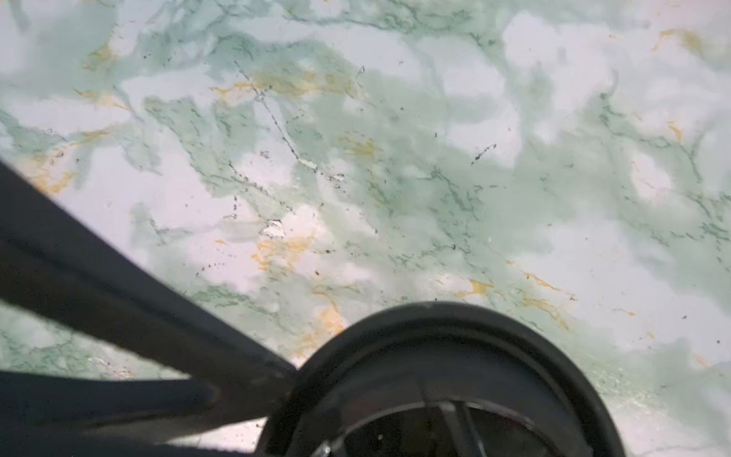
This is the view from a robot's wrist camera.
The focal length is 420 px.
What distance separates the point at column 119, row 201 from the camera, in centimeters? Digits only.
24.8
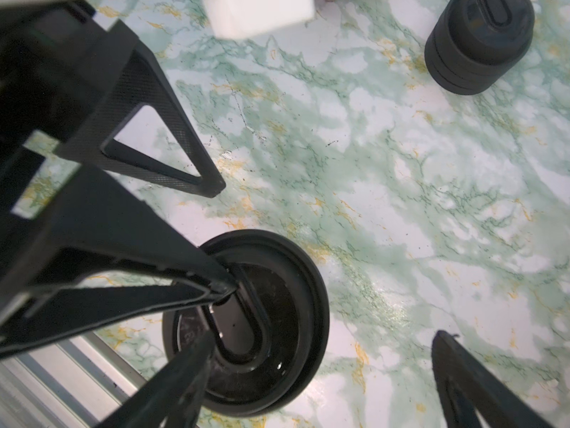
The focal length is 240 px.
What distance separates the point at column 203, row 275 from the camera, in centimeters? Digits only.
9.9
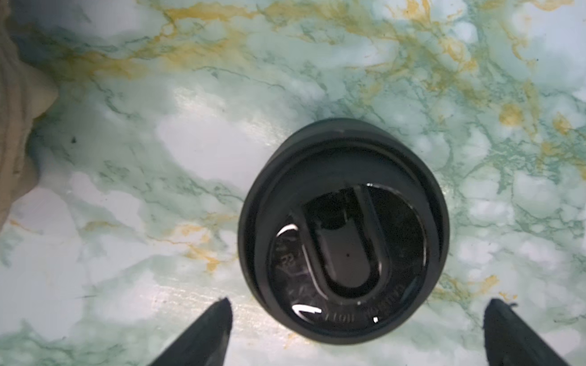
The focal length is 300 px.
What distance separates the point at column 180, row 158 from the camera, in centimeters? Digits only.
18.0
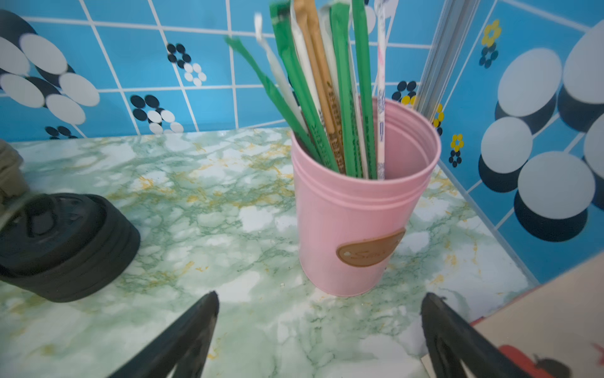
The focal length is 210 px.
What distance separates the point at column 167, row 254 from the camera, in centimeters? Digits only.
24.7
